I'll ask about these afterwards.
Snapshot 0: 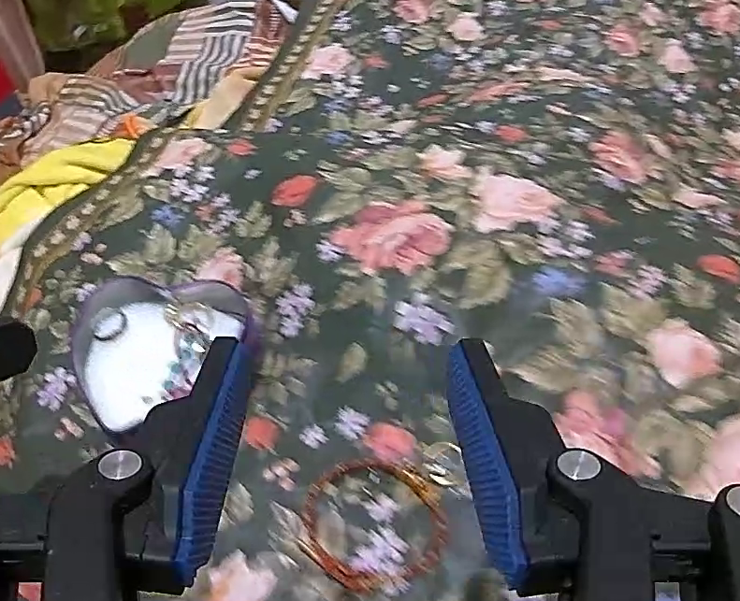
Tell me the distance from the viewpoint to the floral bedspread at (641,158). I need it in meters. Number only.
0.405

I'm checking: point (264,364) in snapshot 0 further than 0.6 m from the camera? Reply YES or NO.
NO.

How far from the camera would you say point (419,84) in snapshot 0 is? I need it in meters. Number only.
0.588

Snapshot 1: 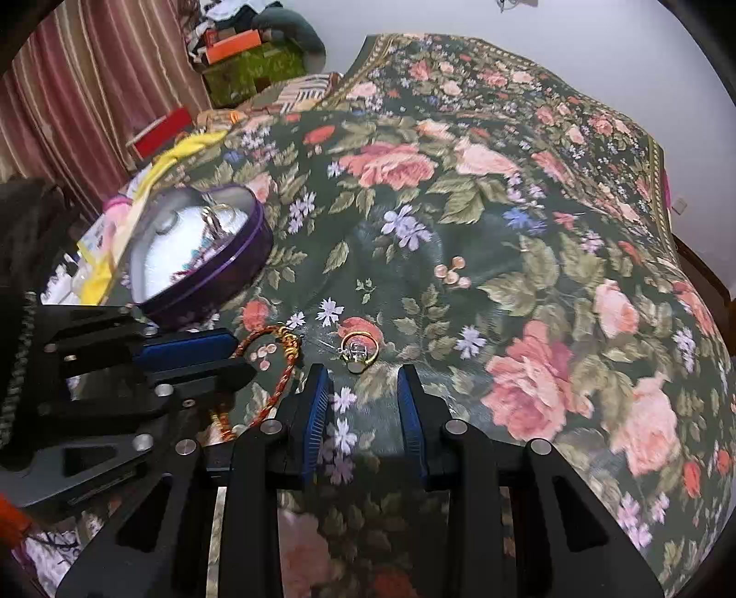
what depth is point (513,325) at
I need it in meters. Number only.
0.125

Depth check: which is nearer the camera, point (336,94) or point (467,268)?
point (467,268)

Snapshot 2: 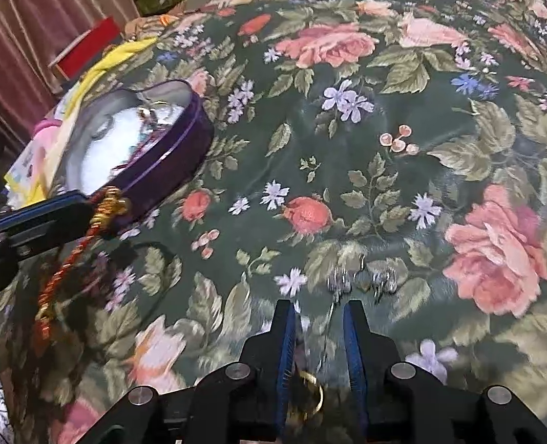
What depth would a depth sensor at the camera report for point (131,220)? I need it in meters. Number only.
0.176

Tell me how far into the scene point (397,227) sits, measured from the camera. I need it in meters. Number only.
0.132

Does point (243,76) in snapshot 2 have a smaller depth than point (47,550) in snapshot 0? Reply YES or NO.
NO.

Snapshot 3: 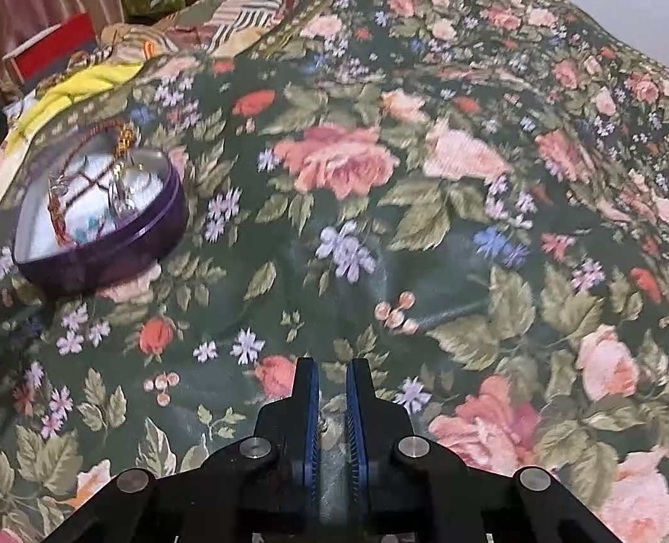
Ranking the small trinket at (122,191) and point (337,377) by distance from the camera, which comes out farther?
small trinket at (122,191)

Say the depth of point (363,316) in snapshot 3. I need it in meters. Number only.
0.162

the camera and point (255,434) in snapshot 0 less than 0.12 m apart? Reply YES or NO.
NO.

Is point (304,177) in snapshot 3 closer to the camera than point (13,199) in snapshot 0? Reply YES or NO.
YES.

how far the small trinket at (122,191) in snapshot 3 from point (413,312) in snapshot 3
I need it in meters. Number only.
0.159

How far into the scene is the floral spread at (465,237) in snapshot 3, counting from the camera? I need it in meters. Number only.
0.174

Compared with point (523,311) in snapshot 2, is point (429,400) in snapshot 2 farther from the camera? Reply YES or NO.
NO.

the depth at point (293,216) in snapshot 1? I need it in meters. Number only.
0.181

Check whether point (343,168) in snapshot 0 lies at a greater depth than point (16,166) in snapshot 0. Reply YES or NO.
NO.

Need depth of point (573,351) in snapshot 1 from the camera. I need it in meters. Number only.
0.110

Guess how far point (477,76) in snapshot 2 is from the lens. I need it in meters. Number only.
0.134

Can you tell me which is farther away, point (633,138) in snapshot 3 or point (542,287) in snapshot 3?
point (633,138) in snapshot 3

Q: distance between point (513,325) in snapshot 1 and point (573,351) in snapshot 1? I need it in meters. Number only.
0.037

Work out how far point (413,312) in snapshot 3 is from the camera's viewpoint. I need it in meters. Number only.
0.160

